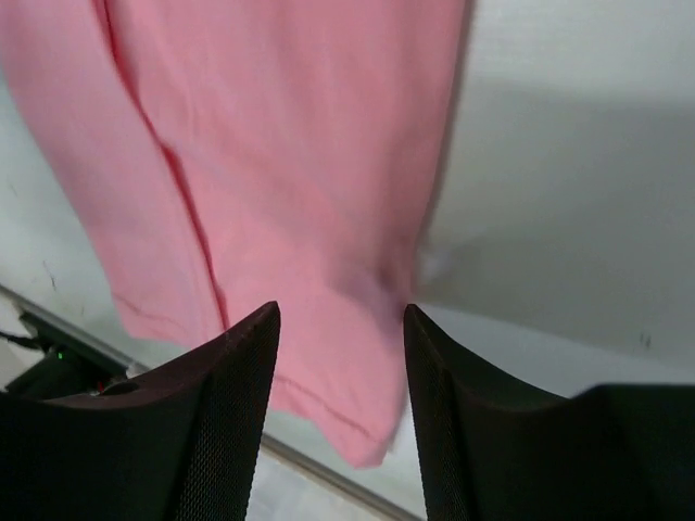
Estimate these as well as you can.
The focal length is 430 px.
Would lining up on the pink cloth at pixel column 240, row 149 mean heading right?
no
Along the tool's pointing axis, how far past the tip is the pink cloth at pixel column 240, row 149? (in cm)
4.7 cm from the fingertips.
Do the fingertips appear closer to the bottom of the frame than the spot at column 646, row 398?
No.
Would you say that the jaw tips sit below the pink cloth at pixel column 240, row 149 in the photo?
Yes.
